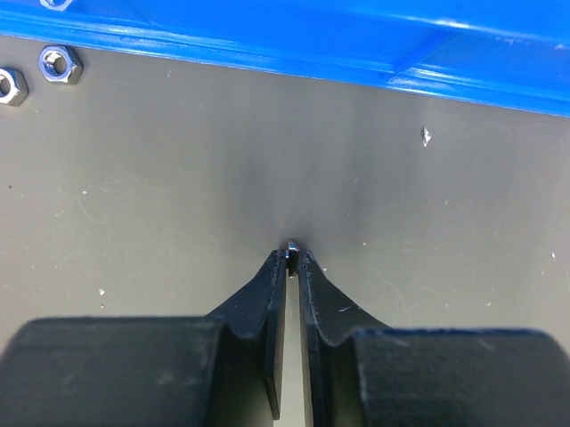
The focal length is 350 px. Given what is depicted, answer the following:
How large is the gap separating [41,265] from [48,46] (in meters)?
0.091

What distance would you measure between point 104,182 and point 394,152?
12.1cm

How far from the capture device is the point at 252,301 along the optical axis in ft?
0.294

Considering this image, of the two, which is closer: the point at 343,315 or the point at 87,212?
the point at 343,315

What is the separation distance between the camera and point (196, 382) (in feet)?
0.102

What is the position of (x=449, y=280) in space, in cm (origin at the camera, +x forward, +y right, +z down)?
(15.2, 7.0, 2.9)

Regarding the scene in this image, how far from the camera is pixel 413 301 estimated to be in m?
0.154

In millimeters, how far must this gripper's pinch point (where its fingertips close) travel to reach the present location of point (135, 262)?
68

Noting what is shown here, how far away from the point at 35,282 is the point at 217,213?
0.089m

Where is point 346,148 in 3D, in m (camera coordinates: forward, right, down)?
(0.142, 0.023, -0.027)

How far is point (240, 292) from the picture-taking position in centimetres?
9.7

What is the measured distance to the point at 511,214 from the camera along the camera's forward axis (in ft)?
0.480

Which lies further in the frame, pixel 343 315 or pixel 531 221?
pixel 531 221

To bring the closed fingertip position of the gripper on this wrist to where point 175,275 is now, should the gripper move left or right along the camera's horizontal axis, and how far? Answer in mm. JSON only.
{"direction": "left", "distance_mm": 51}

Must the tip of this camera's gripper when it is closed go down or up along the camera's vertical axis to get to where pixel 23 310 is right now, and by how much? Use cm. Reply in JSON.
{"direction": "down", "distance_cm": 2.5}

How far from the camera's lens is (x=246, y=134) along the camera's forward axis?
0.462 feet

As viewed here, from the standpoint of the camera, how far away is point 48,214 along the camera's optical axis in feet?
0.485

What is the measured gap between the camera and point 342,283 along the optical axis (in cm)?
15.3

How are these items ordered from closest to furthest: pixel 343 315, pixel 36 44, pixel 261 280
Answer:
pixel 343 315, pixel 261 280, pixel 36 44

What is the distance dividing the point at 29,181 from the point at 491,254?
20.0 cm

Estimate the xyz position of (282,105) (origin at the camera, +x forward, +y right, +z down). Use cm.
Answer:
(13.9, -0.3, -4.3)

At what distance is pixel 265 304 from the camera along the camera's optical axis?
0.088 m

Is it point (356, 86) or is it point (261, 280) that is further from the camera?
point (356, 86)

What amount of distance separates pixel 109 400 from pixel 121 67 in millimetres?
139

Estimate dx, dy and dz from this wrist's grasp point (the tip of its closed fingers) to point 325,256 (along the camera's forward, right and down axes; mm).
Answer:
(1, 15, -1)

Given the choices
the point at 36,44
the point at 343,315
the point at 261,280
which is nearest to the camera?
the point at 343,315
